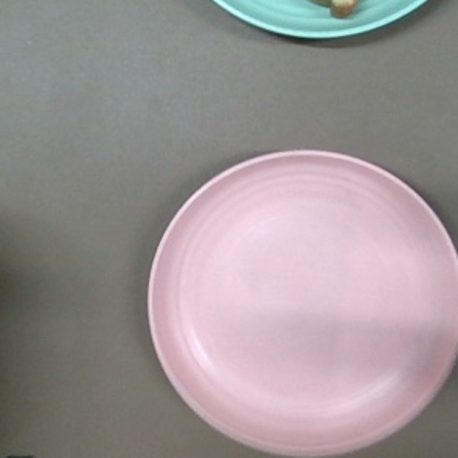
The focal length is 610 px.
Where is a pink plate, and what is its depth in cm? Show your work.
Location: (308, 278)
Edge pixels: (307, 151), (307, 455)
Span in pixels = 455 - 151 = 304 px
Physical span ≈ 20.3 cm
Depth = focal length * physical span / span in pixels = 610 * 20.3 / 304 = 40.7 cm
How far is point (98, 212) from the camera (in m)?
0.405
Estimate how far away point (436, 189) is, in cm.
38.6
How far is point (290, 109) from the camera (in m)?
0.383
